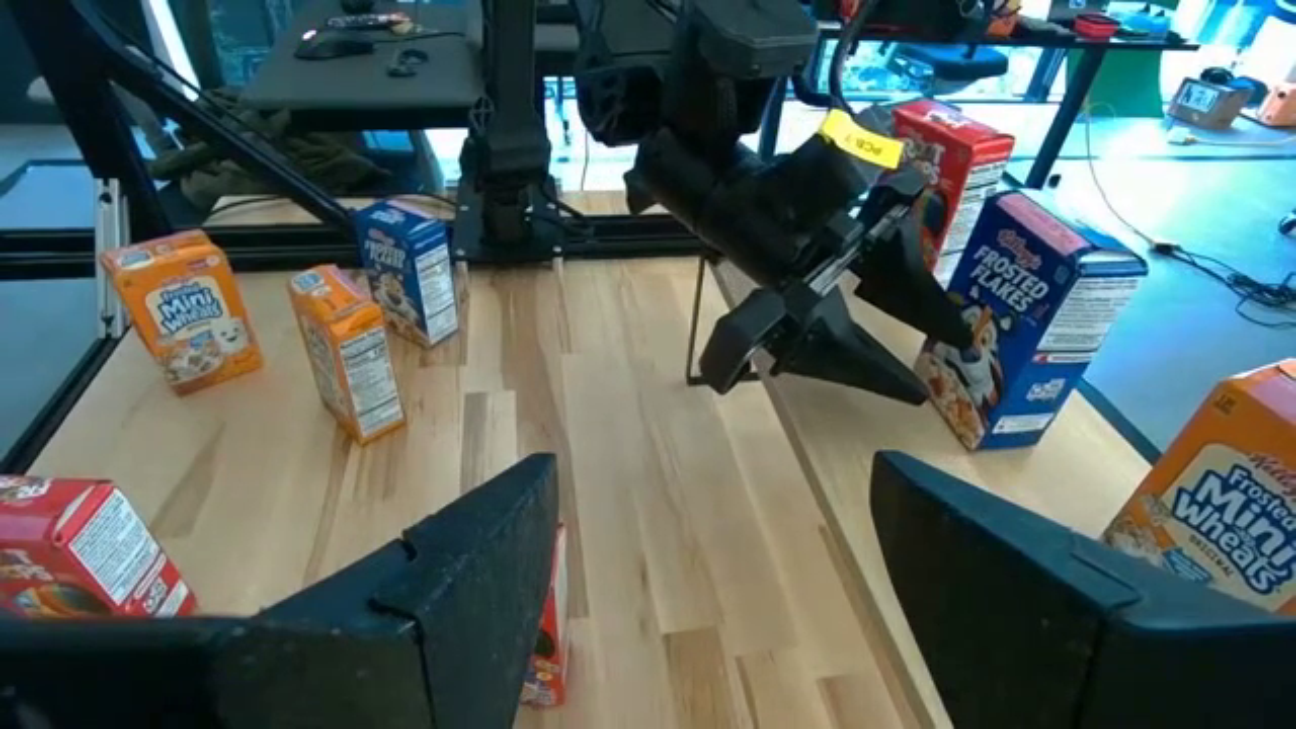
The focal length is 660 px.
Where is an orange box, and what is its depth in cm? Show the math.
Location: (169, 272)
Endpoints: (156, 240), (210, 385)
Span in the image = sqrt((210 - 156)^2 + (385 - 240)^2) = 155 px
True span ≈ 12.8 cm
Distance = focal length * true span / span in the image = 660 * 12.8 / 155 = 54.5 cm
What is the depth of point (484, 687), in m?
0.075
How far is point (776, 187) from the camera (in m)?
0.340
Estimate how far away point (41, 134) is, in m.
2.934
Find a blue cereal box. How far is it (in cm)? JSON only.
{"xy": [1045, 280], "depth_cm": 30.6}
